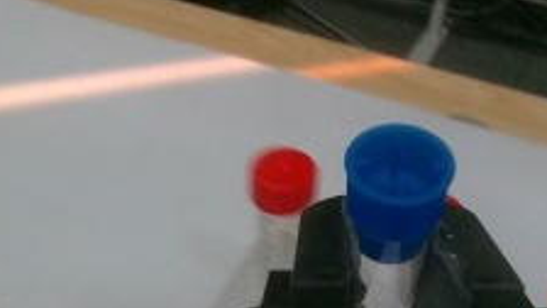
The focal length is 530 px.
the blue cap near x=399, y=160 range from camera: 6.9 cm
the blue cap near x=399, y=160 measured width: 1.2 cm
